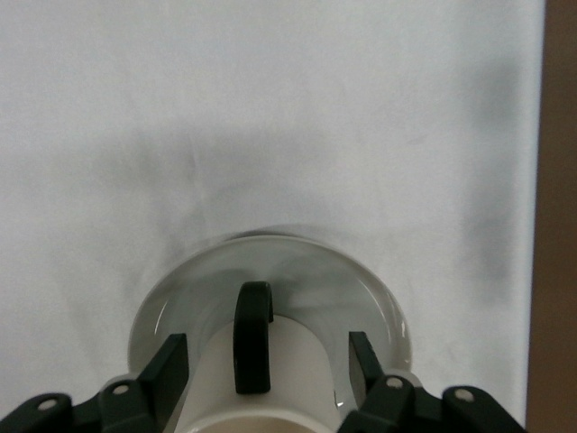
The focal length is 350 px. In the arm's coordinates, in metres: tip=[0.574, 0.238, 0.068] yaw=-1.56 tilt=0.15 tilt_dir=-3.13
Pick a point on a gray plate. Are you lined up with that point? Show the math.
Gray plate: pixel (297, 271)
Going straight down, the gripper lands at: (267, 345)
Offset right in the picture ~ 0.016 m
Offset up in the picture ~ 0.010 m
Picture right, in the arm's axes = (cos(yaw), sin(yaw)) = (cos(-1.56), sin(-1.56)) = (0.011, -1.000)
Picture up, in the arm's axes = (-sin(yaw), cos(yaw)) = (1.000, 0.011)
Move = offset right * picture right + offset up * picture up = 0.016 * (0.011, -1.000) + 0.010 * (1.000, 0.011) = (0.010, -0.016) m
Goal = tip + move = (0.574, 0.238) + (0.010, -0.016) = (0.584, 0.222) m
Distance to move = sqrt(0.010**2 + (-0.016)**2) = 0.019 m
Lined up (within 0.02 m)? 0.019 < 0.02, so yes
